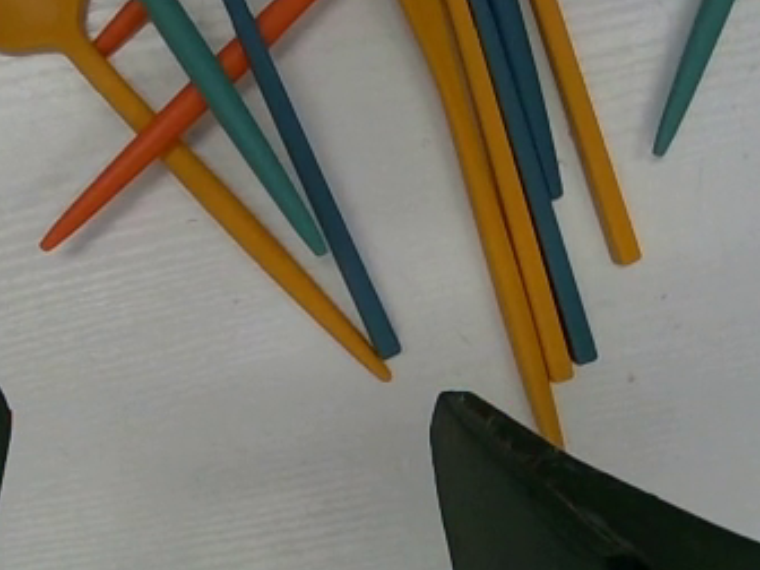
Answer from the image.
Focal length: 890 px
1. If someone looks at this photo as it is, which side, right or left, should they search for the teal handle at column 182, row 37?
left
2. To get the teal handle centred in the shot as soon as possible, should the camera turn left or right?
left
